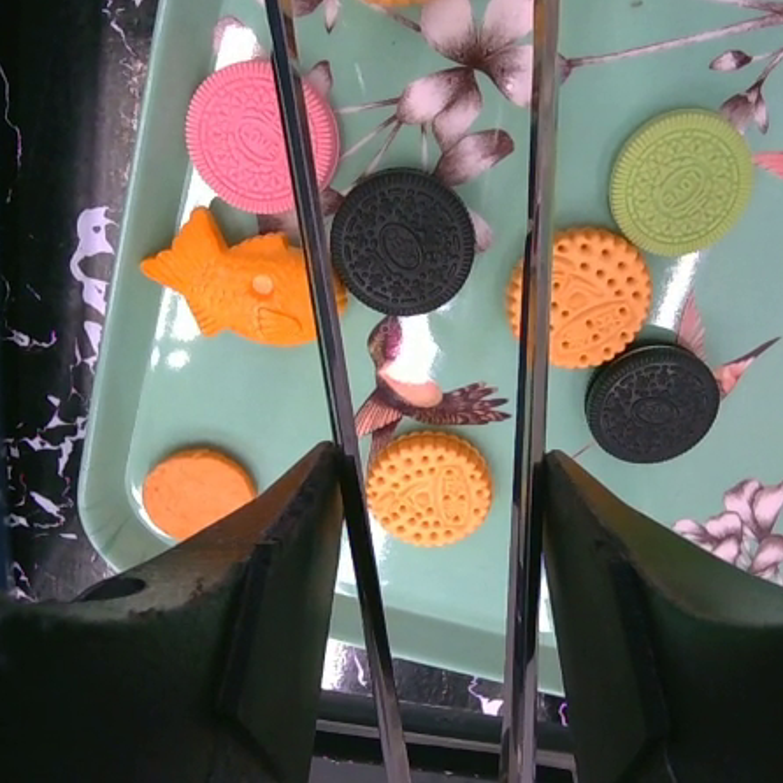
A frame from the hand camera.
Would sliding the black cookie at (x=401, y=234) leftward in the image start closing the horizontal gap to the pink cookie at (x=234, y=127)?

yes

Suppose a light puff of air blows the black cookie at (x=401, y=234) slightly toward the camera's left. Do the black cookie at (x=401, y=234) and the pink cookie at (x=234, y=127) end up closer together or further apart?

closer together

